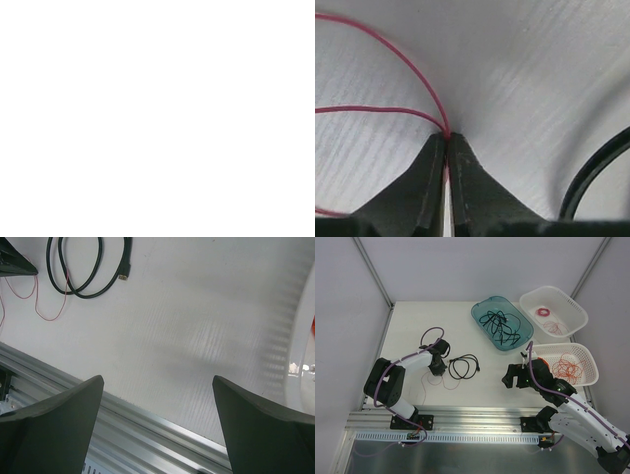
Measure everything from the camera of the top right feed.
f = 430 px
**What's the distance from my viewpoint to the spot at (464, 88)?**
137 millimetres.

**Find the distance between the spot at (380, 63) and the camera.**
129 millimetres.

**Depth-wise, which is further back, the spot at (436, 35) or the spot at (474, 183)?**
The spot at (436, 35).

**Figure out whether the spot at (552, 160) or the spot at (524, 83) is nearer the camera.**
The spot at (524, 83).

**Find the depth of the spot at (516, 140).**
152 millimetres.

